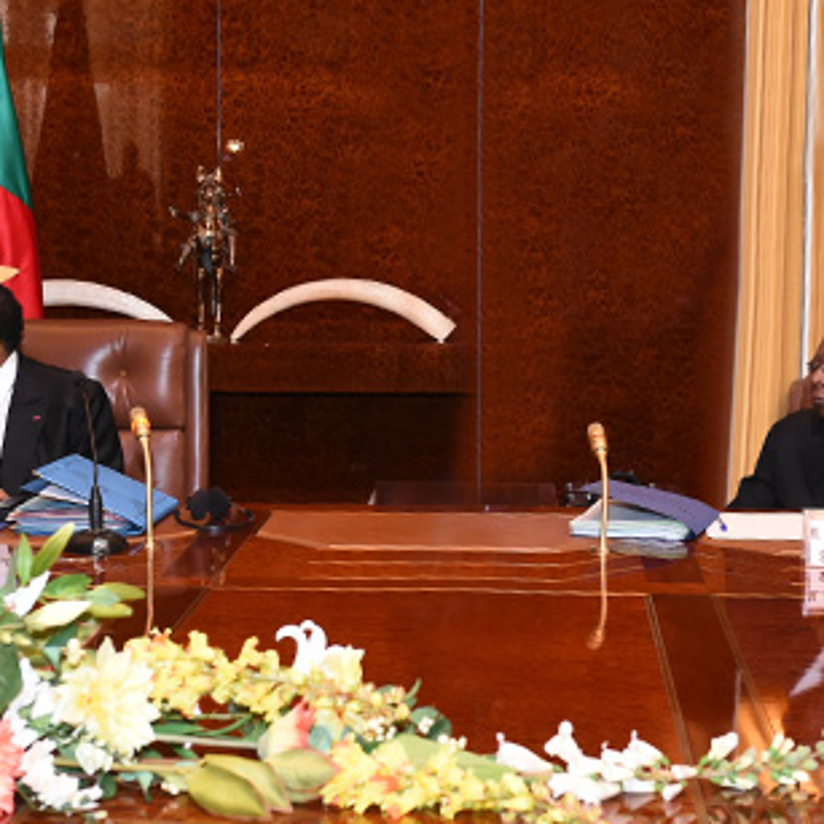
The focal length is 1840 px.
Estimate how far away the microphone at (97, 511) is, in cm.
283.0
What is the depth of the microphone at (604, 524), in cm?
288.1
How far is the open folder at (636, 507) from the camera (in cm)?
302.0
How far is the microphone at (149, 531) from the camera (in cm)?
277.2
